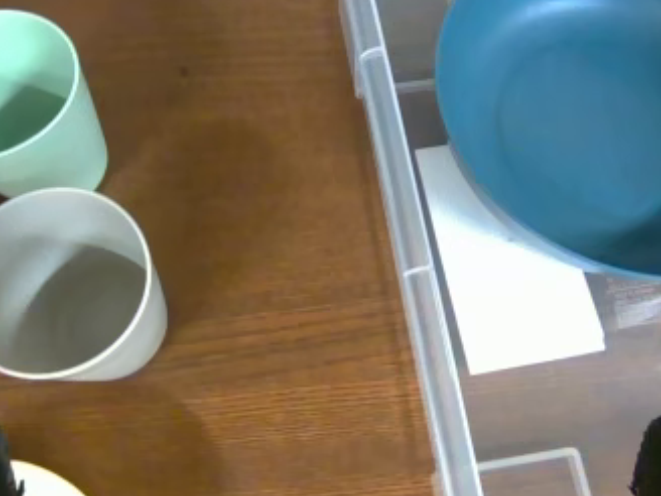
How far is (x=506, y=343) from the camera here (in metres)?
0.33

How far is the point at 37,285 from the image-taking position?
31.0 centimetres

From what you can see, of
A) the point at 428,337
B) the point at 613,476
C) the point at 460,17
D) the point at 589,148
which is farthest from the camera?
the point at 589,148

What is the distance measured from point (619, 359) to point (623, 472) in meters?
0.05

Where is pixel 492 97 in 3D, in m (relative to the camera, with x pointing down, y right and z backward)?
(-0.084, 0.091, -0.364)

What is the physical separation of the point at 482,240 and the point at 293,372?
0.12 m

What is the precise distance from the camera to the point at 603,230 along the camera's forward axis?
0.34 metres

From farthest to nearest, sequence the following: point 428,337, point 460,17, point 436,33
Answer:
point 436,33
point 460,17
point 428,337

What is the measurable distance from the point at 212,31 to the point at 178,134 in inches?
2.84

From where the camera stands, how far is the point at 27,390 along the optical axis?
32.2cm

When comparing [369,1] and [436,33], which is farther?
[436,33]

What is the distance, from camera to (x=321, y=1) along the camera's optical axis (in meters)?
0.40

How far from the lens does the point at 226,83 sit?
38.0cm

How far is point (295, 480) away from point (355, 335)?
7.5 cm

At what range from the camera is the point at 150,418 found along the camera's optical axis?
0.32 m

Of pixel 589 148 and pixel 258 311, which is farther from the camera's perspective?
pixel 589 148

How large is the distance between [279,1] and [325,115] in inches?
3.40

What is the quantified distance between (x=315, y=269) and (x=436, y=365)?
0.508 ft

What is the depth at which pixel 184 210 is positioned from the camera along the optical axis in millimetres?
354

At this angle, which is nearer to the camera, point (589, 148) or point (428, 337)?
point (428, 337)

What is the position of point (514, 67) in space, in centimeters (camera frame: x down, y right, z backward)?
(-10.4, 10.6, -37.2)

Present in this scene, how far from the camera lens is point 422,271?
0.20 meters

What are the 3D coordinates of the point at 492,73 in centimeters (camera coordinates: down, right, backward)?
(-9.8, 9.2, -36.6)
